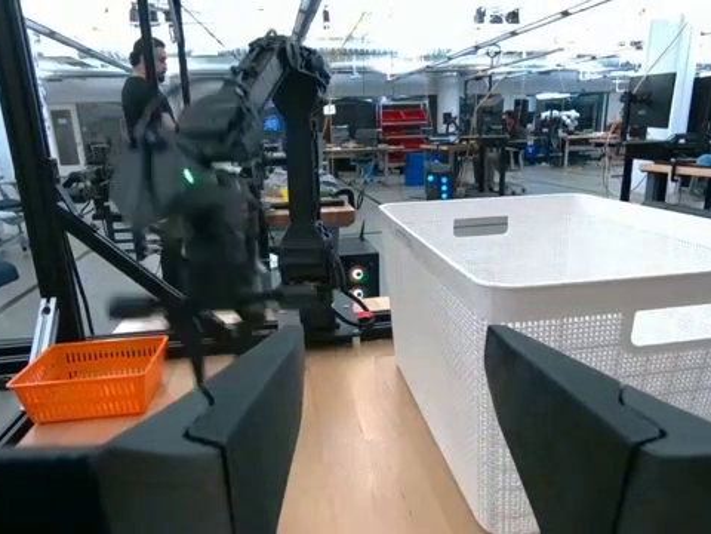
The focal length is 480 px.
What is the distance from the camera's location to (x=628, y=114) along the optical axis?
3631mm

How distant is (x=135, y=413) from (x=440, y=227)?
448mm

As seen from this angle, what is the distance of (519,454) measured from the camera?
9.0cm

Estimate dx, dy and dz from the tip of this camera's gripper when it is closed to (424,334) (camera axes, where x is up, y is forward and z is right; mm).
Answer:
(-49, 369, 58)

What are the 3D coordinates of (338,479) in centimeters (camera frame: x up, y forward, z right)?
(-20.0, 45.1, -1.6)

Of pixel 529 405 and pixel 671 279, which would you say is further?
pixel 671 279

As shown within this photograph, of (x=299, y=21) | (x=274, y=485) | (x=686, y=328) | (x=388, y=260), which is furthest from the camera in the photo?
(x=299, y=21)

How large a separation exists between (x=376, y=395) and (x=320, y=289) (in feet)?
0.63

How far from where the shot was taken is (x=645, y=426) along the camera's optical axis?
6.2cm

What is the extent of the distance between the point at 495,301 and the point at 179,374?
506 millimetres

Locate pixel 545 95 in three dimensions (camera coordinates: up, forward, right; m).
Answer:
(2.014, 5.605, 2.241)

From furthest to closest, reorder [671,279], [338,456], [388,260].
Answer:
[388,260]
[338,456]
[671,279]

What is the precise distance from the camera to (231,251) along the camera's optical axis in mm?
428

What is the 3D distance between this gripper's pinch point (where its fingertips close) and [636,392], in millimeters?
49

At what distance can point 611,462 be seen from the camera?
6.3 cm

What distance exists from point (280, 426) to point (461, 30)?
6.19 m

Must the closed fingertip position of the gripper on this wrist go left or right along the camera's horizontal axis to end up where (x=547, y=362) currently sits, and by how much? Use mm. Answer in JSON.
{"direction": "right", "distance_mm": 23}

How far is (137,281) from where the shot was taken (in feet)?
2.25

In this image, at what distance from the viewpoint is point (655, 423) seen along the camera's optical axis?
0.06 meters

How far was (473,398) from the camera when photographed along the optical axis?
0.35 metres

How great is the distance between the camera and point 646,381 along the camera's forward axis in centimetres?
33.7

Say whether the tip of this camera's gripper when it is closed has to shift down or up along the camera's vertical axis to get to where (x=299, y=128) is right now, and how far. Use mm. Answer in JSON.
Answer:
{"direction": "up", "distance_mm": 214}

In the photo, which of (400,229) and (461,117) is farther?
(461,117)

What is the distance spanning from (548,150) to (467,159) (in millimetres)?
1036

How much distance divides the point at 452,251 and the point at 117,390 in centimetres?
45.2

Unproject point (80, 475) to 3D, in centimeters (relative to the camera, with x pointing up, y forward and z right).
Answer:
(-1.5, 3.4, -2.0)

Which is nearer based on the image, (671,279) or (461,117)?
(671,279)
